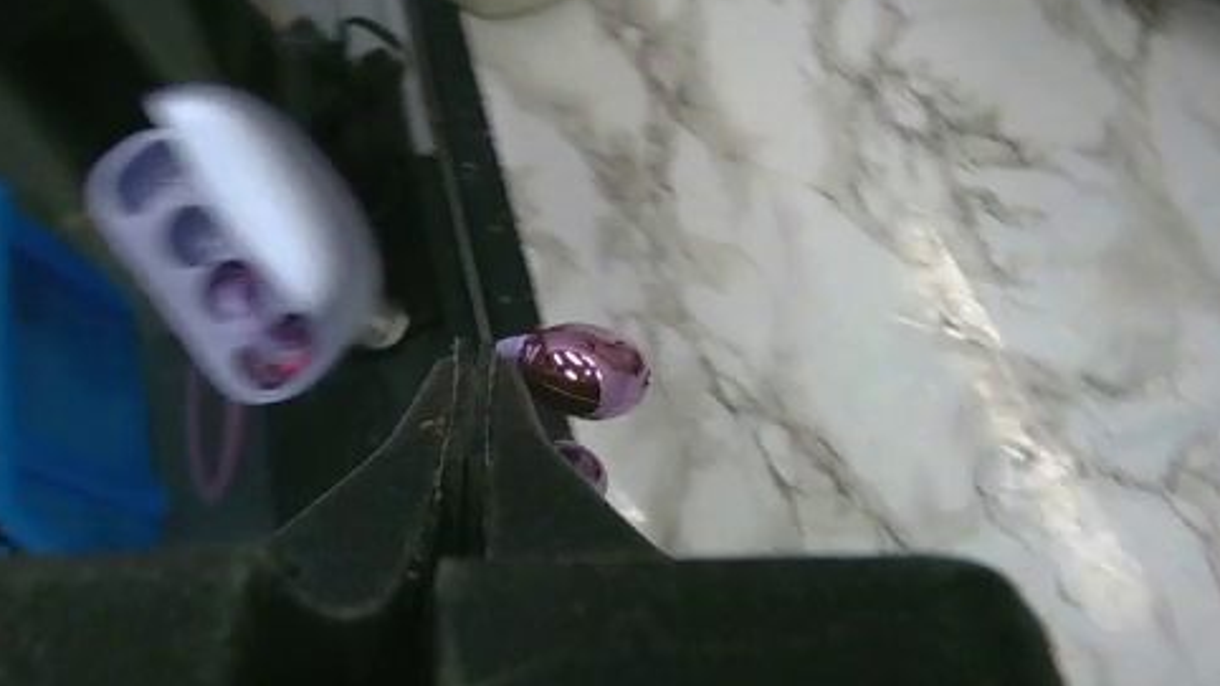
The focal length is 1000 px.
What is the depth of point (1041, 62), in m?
0.430
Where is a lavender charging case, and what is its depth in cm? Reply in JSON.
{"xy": [224, 211], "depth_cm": 18.7}
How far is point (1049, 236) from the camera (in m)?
0.396
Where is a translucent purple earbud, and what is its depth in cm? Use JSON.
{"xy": [583, 370], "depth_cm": 13.6}
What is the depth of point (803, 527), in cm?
38.8
